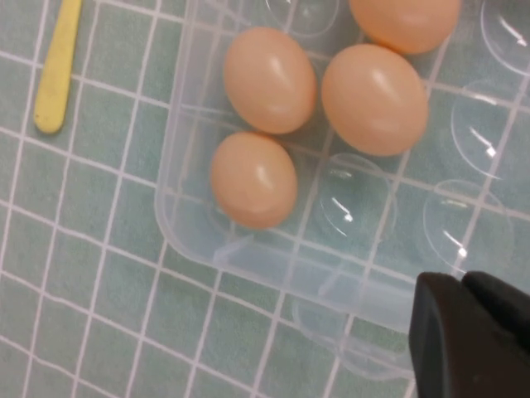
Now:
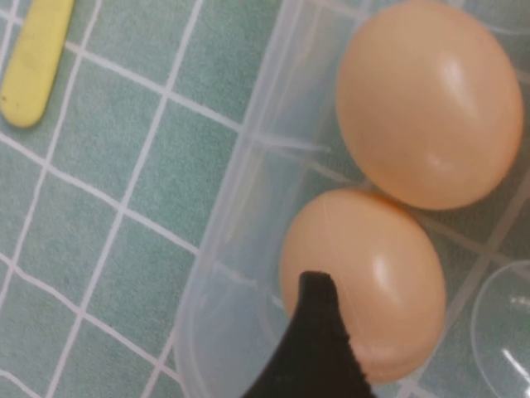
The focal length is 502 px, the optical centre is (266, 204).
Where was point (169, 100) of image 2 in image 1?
[140, 101]
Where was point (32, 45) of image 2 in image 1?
[51, 79]
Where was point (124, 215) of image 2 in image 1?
[123, 178]
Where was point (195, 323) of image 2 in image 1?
[176, 236]
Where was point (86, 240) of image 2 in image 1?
[101, 199]
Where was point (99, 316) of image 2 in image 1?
[116, 245]
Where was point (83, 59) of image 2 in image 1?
[84, 83]
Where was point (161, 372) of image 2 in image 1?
[161, 272]
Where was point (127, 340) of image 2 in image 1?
[136, 257]
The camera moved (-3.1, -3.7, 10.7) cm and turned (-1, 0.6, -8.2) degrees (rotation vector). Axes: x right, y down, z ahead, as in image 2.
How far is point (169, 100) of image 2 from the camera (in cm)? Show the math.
Same point in image 1: (140, 101)
Lens distortion: small
Corrected for the turn = (140, 101) rotated by (1, -0.6, 8.2) degrees = (151, 74)
Disparity in y = 74 − 100 = -26 px
Pixels from centre = 74 − 204 = -130 px
Depth = (focal length × move down − pixels from centre × move ahead) ÷ disparity = (502 × (-3.7) − (-130) × 10.7) ÷ (-26) = (-1857.4 − (-1391)) ÷ (-26) = -466.4 ÷ (-26) = 17.9 cm
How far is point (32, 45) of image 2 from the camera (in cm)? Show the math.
Same point in image 1: (51, 79)
Lens distortion: small
Corrected for the turn = (51, 79) rotated by (1, -0.6, 8.2) degrees = (65, 39)
Disparity in x = 65 − 32 = 33 px
Pixels from centre = 65 − 266 = -201 px
Depth = (focal length × move right − pixels from centre × move ahead) ÷ disparity = (502 × (-3.1) − (-201) × 10.7) ÷ 33 = (-1556.2 − (-2150.7)) ÷ 33 = 594.5 ÷ 33 = 18.0 cm
